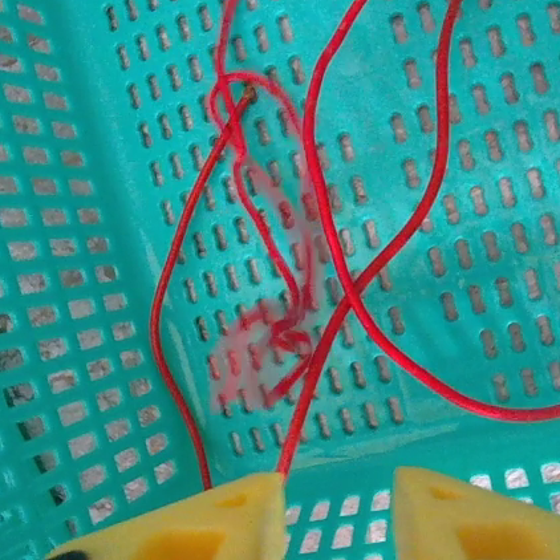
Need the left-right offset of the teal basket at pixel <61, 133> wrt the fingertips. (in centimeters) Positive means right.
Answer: -9.6
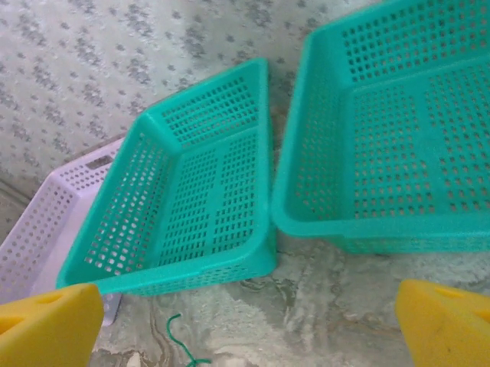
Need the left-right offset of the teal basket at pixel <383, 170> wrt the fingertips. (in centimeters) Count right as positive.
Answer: 16.1
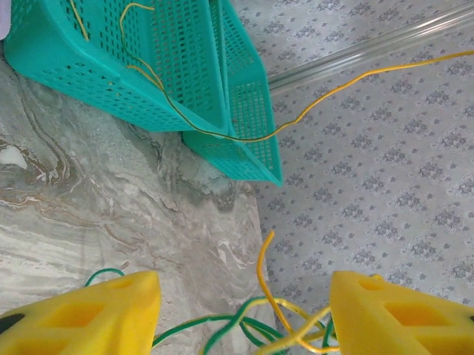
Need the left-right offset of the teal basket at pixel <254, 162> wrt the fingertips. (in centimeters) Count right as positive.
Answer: 1.7
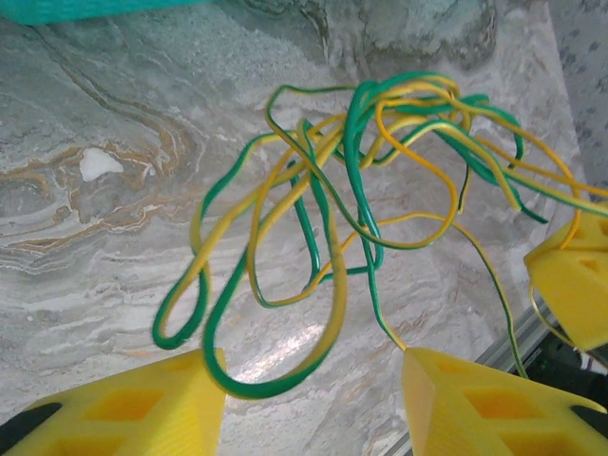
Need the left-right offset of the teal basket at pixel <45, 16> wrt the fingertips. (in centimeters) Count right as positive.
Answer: -13.3
